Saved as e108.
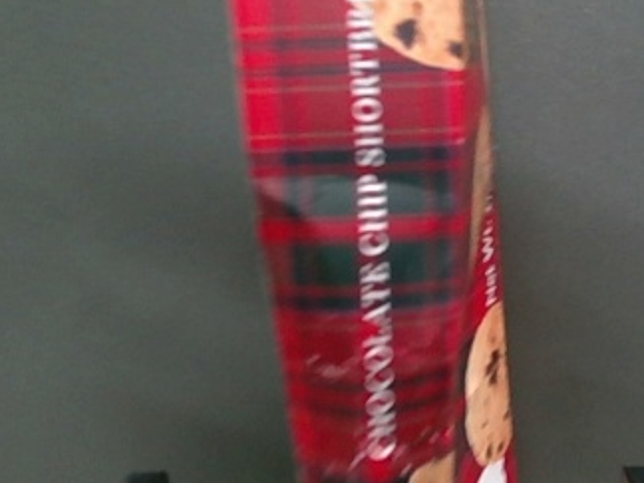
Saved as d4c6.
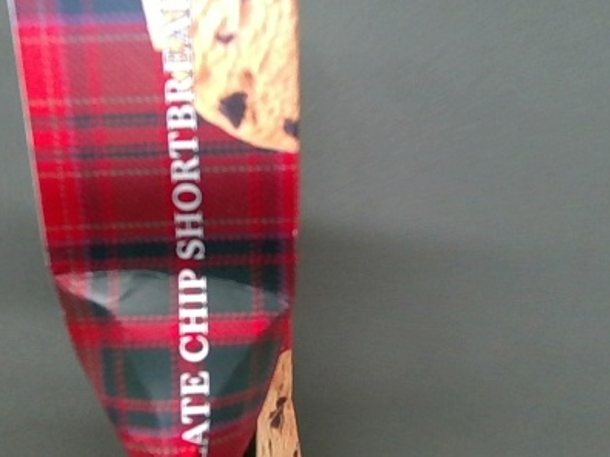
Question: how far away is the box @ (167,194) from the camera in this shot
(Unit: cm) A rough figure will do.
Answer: ~8 cm

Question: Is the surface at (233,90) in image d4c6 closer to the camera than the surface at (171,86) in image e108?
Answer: yes

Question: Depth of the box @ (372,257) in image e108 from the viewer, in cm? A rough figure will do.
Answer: ~14 cm

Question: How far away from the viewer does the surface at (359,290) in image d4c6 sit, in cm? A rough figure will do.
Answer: ~20 cm

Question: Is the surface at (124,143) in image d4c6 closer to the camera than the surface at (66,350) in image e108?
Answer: yes

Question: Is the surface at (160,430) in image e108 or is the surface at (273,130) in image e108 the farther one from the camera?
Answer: the surface at (160,430) in image e108

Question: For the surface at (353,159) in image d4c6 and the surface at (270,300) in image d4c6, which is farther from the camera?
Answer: the surface at (353,159) in image d4c6

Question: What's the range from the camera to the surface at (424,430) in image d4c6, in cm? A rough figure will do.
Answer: ~21 cm

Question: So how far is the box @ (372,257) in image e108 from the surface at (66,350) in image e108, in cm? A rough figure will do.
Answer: ~15 cm

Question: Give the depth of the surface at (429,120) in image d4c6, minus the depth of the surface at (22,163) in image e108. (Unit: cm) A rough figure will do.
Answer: -5 cm

